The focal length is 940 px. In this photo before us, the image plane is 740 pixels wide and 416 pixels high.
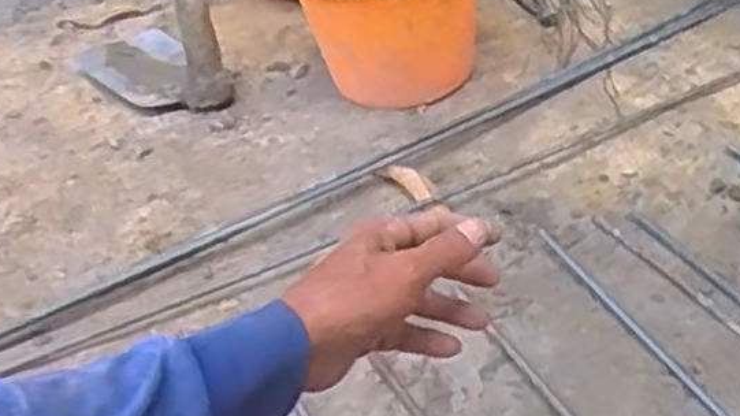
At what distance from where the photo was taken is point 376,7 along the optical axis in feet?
3.78

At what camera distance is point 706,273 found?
987 millimetres

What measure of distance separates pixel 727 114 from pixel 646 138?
4.52 inches

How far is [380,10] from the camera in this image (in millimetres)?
1154

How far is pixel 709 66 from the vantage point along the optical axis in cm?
127.2

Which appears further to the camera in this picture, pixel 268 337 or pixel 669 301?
pixel 669 301

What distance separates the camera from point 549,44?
1355 millimetres

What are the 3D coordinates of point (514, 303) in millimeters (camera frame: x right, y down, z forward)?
(155, 101, 1005)

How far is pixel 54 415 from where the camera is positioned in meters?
0.43

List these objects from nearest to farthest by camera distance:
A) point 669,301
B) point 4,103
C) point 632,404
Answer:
point 632,404
point 669,301
point 4,103

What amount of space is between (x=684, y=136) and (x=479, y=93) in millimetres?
291

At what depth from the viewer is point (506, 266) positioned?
1033mm

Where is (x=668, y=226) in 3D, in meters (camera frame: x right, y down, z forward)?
(0.340, 0.022, 1.054)

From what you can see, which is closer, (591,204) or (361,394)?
(361,394)

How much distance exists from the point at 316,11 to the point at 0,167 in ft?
1.50

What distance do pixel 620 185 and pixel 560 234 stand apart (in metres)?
0.11

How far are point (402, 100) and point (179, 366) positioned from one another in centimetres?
84.2

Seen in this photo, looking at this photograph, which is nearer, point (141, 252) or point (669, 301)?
point (669, 301)

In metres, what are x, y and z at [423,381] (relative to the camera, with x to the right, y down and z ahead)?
(0.053, 0.168, 0.933)

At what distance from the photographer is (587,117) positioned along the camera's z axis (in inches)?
47.90

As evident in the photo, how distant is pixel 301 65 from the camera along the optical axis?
1432 millimetres

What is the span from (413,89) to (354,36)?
0.12 m

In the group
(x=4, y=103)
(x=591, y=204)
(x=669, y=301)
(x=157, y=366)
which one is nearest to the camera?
(x=157, y=366)
